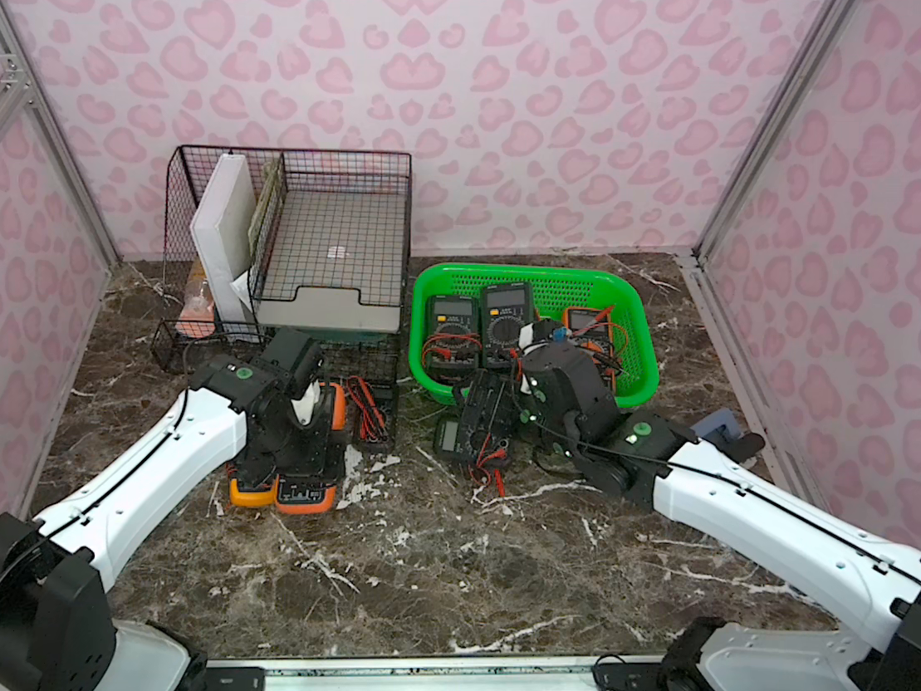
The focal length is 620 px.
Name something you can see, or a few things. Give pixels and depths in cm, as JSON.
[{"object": "black multimeter by rack", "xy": [372, 415], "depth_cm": 95.3}, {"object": "black wire mesh rack", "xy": [303, 256], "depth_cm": 107.3}, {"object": "grey tray on rack", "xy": [330, 263], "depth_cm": 105.3}]
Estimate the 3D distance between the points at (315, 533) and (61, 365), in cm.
56.9
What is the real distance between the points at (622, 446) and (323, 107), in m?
0.723
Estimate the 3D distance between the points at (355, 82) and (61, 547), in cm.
79.8
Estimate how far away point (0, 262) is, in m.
0.943
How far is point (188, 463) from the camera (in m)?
0.510
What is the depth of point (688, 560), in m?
0.856
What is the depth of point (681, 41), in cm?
94.9
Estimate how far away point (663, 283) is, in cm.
118.6
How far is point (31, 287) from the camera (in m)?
1.017
